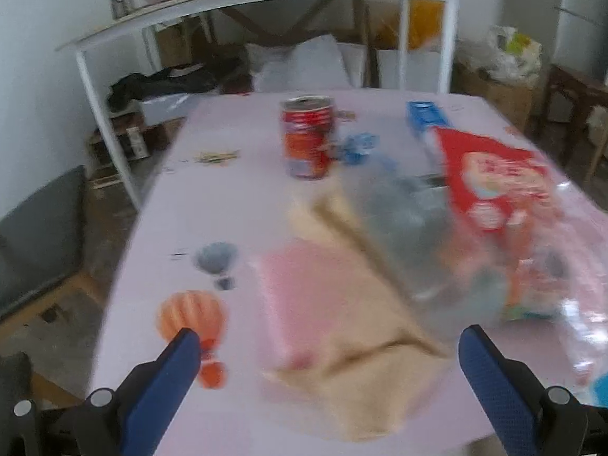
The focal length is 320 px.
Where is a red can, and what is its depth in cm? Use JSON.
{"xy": [307, 117], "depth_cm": 33.6}
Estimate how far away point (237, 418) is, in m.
0.19
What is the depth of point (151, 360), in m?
0.22
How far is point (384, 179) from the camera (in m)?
0.26
